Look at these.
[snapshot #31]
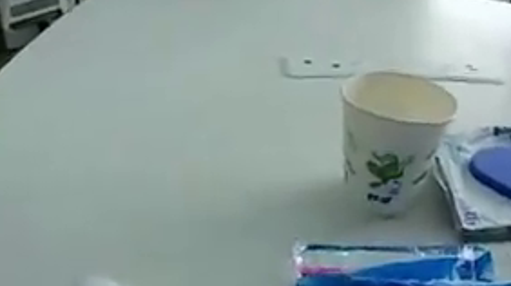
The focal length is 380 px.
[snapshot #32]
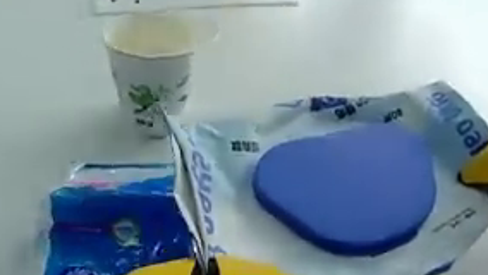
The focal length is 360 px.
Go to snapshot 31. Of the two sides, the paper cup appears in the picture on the right.
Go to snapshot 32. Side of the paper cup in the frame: left.
